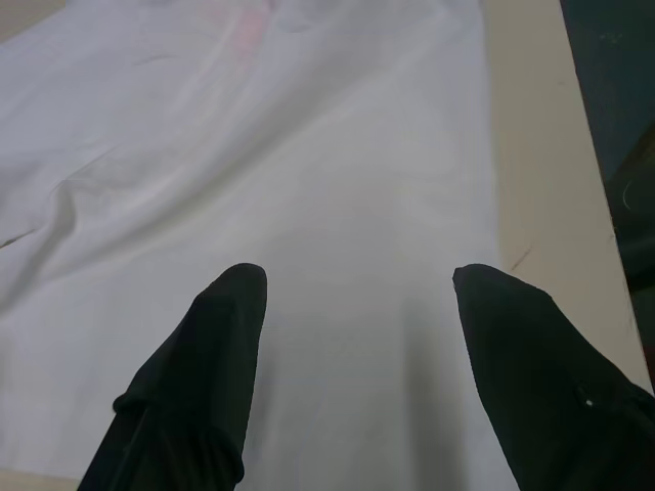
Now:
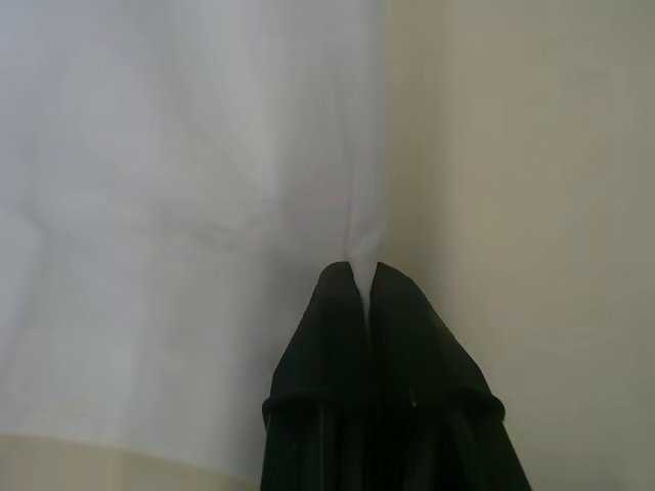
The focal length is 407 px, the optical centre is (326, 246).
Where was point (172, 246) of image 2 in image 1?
out of view
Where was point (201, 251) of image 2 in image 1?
out of view
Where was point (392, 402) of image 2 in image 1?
on the gripper
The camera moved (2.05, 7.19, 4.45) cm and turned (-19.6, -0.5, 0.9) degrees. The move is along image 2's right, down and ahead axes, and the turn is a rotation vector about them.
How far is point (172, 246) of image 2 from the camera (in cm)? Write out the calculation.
Match in image 1: out of view, so can't triangulate
Depth: about 11.0 cm
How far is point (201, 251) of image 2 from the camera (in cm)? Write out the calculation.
Match in image 1: out of view, so can't triangulate
Depth: about 10.9 cm
